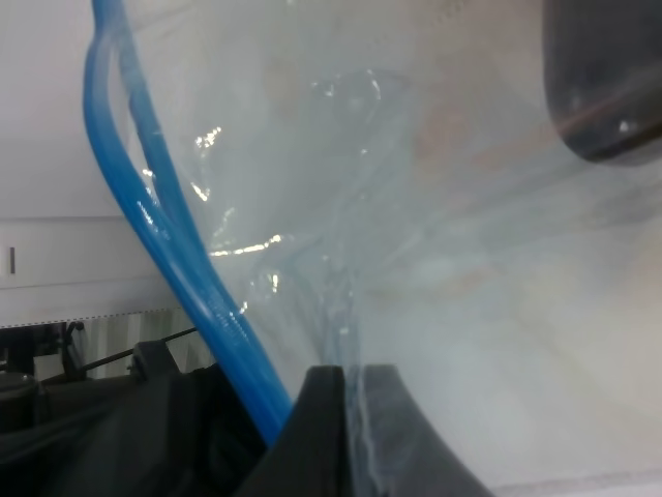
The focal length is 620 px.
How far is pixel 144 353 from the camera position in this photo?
2.238ft

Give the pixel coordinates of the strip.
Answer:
(175,259)

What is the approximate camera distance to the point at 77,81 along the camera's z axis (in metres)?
0.885

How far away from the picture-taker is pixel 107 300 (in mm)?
1741

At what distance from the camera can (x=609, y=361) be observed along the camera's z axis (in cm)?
24.0

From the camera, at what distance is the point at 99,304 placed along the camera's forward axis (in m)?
1.752

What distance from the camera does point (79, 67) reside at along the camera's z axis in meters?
0.865

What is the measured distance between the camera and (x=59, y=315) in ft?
5.806

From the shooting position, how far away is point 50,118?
3.118ft
